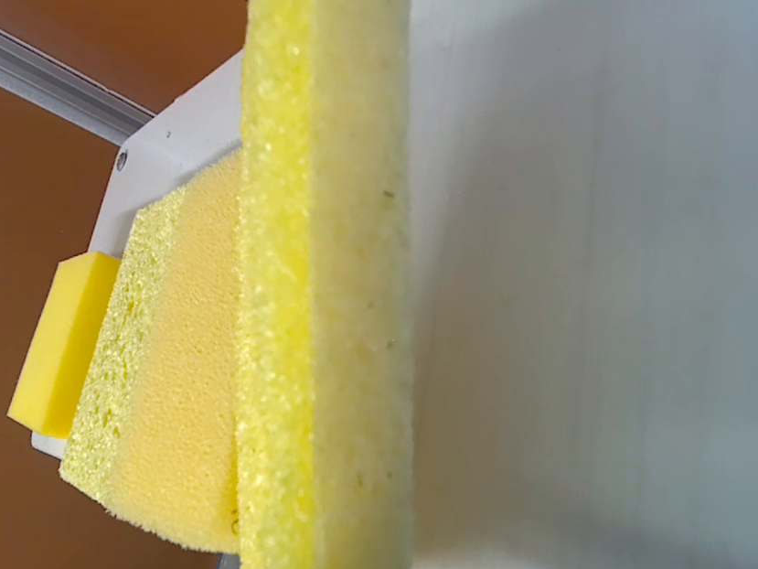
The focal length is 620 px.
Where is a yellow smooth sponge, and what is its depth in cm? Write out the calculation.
Position in the image: (326, 434)
Endpoints: (238, 348), (411, 348)
Span in the image = 411 − 238 = 173 px
Actual span ≈ 2.3 cm
Distance = focal length × actual span / span in the image = 620 × 2.3 / 173 = 8.2 cm
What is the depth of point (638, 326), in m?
0.107
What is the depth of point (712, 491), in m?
0.091
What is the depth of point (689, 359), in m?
0.099
